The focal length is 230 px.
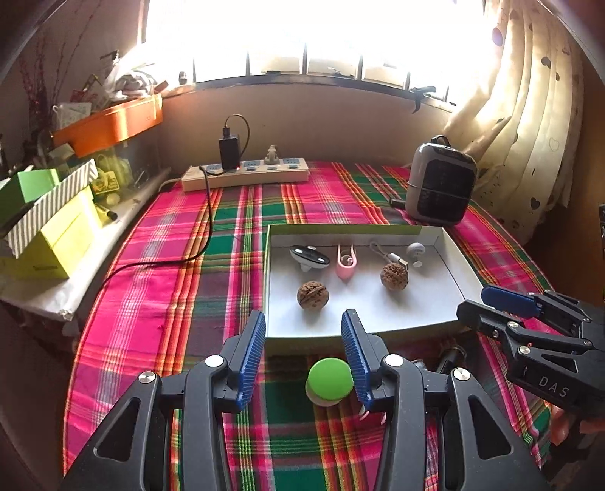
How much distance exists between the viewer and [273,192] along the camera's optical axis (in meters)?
0.403

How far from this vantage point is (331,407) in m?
0.157

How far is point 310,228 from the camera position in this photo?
0.903 feet

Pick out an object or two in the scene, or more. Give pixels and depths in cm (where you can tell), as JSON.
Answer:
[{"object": "cream power strip", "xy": [245, 174], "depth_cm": 41.4}, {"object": "black charger", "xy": [229, 152], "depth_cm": 40.1}, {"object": "pale curtain", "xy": [529, 113]}, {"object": "orange bin", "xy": [110, 125]}, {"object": "grey heater", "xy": [440, 180], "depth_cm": 30.0}, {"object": "plaid tablecloth", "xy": [159, 272], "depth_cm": 25.2}]

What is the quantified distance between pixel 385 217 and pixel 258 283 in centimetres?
23.4

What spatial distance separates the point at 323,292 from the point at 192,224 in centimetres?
23.5

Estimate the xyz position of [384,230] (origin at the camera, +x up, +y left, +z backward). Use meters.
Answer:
(0.034, -0.104, -0.284)

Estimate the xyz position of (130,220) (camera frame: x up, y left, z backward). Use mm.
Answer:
(73, 338, -363)

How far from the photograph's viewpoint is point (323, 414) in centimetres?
15.3

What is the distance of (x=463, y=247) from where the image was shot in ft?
1.033

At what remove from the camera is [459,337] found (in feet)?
0.656

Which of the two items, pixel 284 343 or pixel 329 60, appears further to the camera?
pixel 329 60

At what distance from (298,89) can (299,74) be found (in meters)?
0.043

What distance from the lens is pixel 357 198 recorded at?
40.6 centimetres

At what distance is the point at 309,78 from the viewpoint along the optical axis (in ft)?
1.444

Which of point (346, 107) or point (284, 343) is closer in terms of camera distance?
point (284, 343)

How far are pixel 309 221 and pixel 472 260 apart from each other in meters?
0.264

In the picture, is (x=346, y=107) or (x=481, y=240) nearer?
(x=481, y=240)
